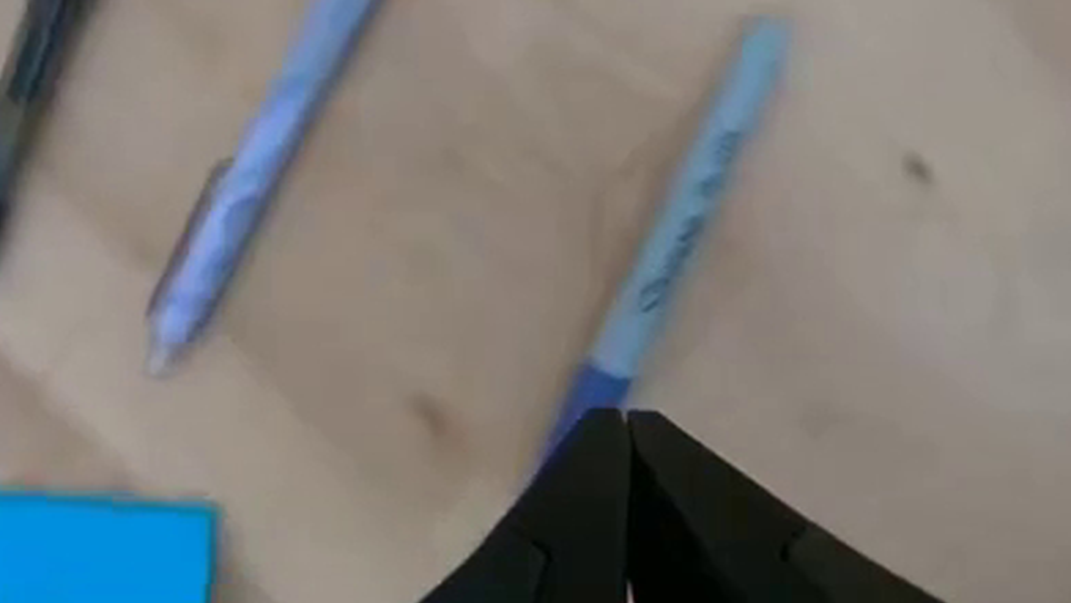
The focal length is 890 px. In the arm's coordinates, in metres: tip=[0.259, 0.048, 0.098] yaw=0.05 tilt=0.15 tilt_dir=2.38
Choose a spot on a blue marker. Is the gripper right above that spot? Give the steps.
Blue marker: pixel (603, 379)
Going straight down, the gripper lands at: (626, 265)
Offset right in the picture ≈ -0.004 m
Offset up in the picture ≈ -0.026 m
Picture right, in the arm's axes = (cos(yaw), sin(yaw)) = (cos(0.05), sin(0.05)) = (0.999, 0.050)
Picture up, in the arm's axes = (-sin(yaw), cos(yaw)) = (-0.050, 0.999)
Move = offset right × picture right + offset up × picture up = -0.004 × (0.999, 0.050) + (-0.026) × (-0.050, 0.999) = (-0.003, -0.026) m
New position = tip + move = (0.259, 0.048) + (-0.003, -0.026) = (0.256, 0.022) m
Distance to move = √((-0.003)² + (-0.026)²) = 0.026 m
Lined up (within 0.02 m)? 0.026 ≥ 0.02, so no
